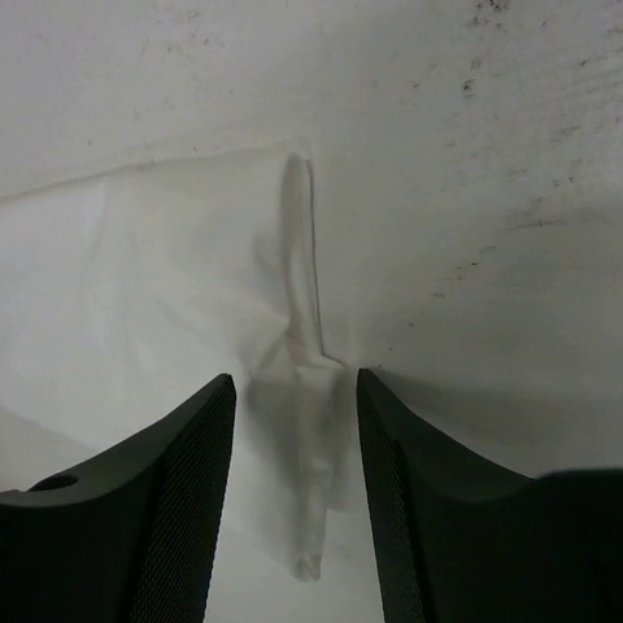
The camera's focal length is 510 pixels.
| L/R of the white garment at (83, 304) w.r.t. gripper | Left. |
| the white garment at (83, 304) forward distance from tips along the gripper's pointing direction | 8.1 cm. |
